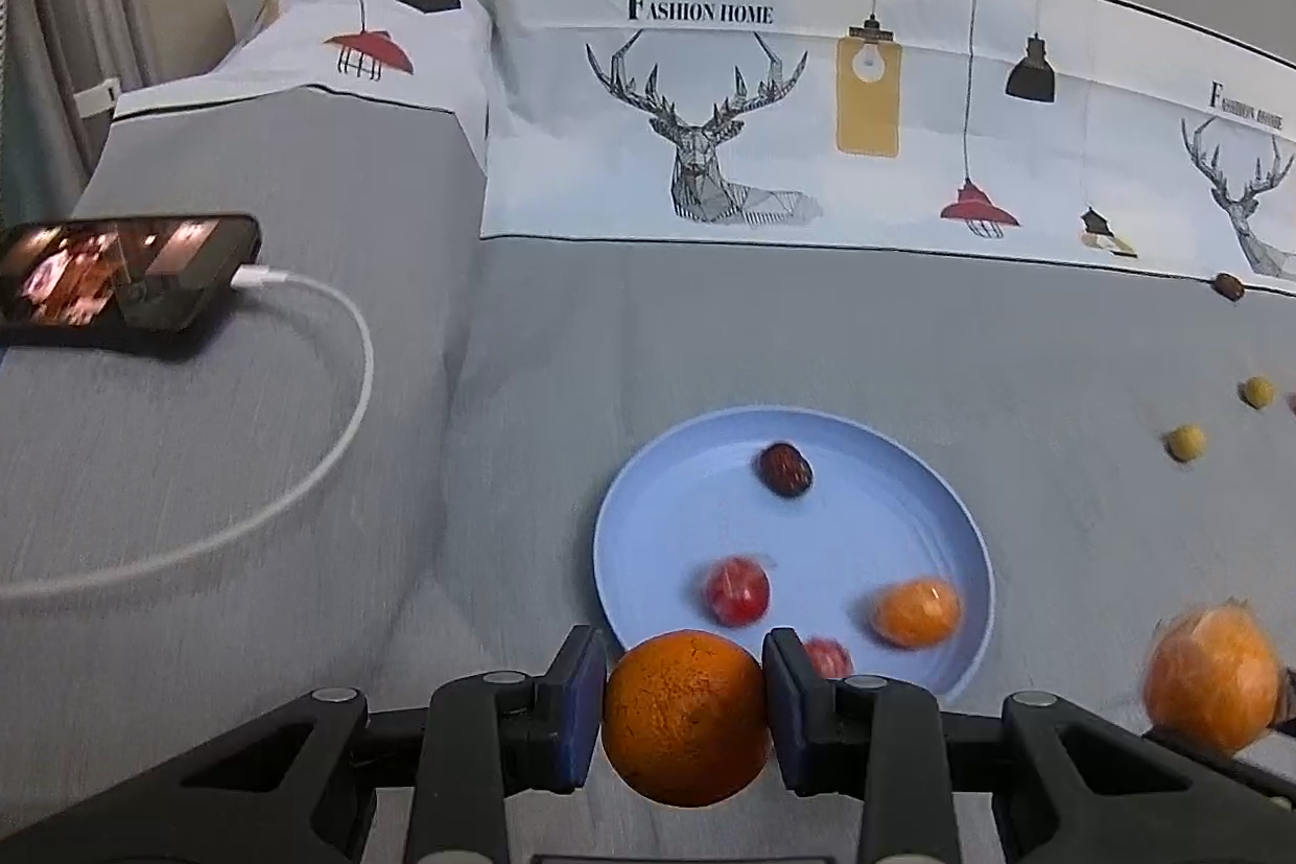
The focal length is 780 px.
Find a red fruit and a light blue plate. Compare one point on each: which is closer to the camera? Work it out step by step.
Red fruit: pixel (738, 592), depth ≈ 35.0 cm
Light blue plate: pixel (670, 491), depth ≈ 40.5 cm
Comparison: 35.0 < 40.5
Answer: red fruit
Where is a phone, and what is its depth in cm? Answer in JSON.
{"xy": [101, 277], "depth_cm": 24.2}
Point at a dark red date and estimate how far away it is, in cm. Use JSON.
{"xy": [787, 470], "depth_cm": 41.1}
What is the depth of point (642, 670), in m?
0.136
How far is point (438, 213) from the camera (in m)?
0.393
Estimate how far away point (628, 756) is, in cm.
13.0
